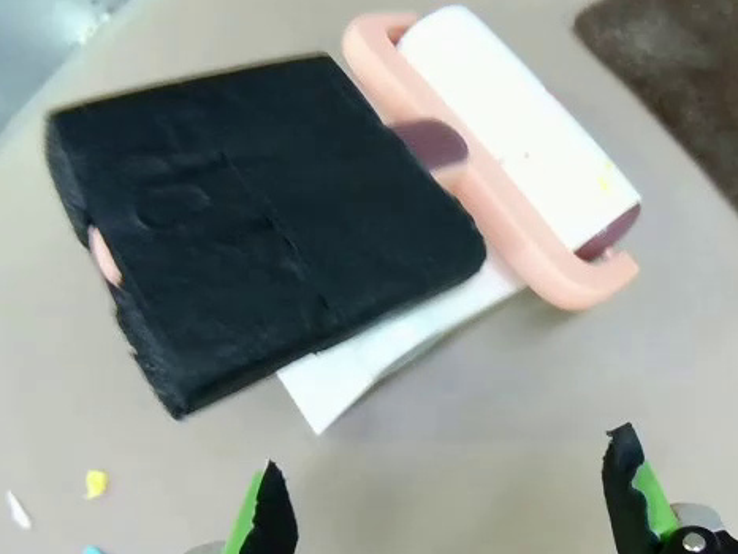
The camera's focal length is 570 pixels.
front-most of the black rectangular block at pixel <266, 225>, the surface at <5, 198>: the black rectangular block at pixel <266, 225>
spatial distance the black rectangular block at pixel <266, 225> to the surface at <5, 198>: 274 mm
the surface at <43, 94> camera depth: 310 mm
